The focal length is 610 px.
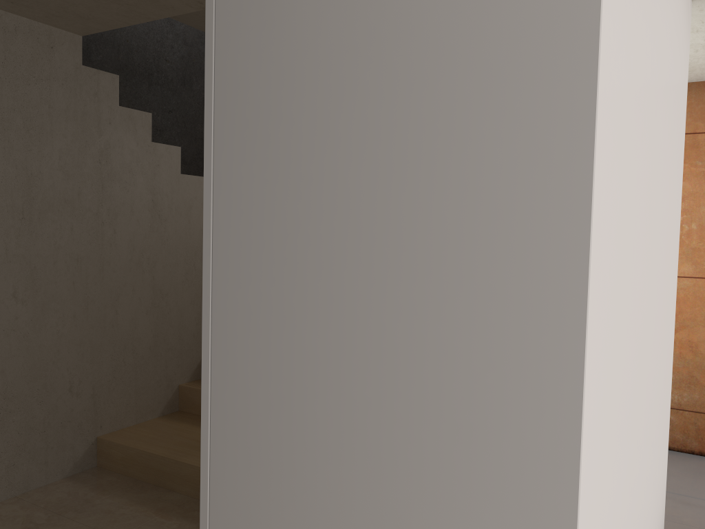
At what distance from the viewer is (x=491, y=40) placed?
75cm

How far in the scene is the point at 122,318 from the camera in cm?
376

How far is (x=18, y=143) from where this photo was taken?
10.3ft

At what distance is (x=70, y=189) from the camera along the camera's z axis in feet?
11.2

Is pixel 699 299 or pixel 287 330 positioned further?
pixel 699 299

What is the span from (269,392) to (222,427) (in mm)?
119

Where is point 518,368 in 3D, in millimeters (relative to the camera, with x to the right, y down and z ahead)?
(202, 127, 746)

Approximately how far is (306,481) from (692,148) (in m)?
4.14

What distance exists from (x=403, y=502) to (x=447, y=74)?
570 mm

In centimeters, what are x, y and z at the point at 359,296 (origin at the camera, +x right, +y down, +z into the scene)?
(1, 4, 85)

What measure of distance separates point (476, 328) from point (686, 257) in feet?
13.1

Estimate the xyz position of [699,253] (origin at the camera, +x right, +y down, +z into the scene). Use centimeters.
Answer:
(234, -8, 412)

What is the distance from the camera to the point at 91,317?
11.7 ft

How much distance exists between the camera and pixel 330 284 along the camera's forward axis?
2.88 feet

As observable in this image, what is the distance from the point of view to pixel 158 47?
4.91m

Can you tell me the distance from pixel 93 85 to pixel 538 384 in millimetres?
3468

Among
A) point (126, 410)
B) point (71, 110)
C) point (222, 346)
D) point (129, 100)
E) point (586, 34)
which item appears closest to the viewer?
point (586, 34)

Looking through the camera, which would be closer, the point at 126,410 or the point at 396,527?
the point at 396,527

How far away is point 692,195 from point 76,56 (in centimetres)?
397

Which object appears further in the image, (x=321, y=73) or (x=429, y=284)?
(x=321, y=73)

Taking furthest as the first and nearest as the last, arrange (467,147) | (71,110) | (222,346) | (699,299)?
(699,299) → (71,110) → (222,346) → (467,147)

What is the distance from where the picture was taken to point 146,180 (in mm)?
3871

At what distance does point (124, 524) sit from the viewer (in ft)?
9.68
